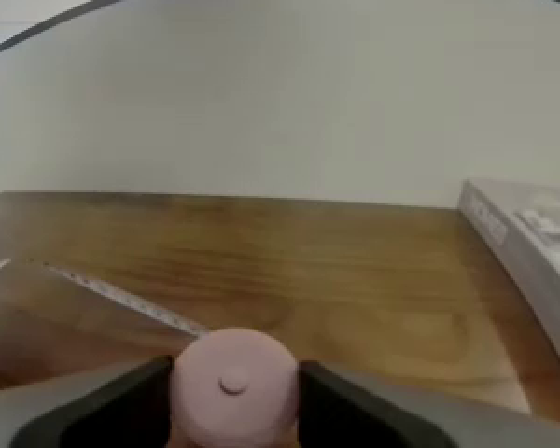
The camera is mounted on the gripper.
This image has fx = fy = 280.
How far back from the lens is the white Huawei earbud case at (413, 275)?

I can't spot any white Huawei earbud case.

Which one is more in the foreground, the spot at (116, 111) or the spot at (409, 335)?

The spot at (409, 335)

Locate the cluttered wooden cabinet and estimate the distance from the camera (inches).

No cluttered wooden cabinet in view, so I can't say.

Distance of the pink tape measure case at (232, 394) from the lens?

Approx. 3.8in

